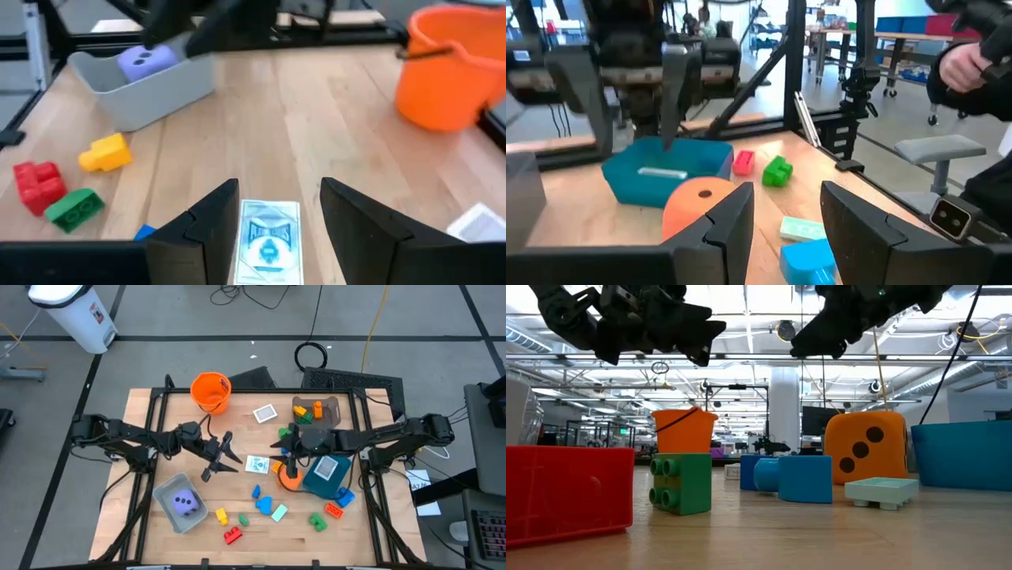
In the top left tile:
Query: Approach-axis distance from fingertips to the white picture card located at x=269, y=237, please. In mm, please. Format: JSON
Result: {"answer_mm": 118}
Query: As seen by the hand camera, should the hand move up or down to line up on the white picture card located at x=269, y=237? Format: JSON
Result: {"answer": "down"}
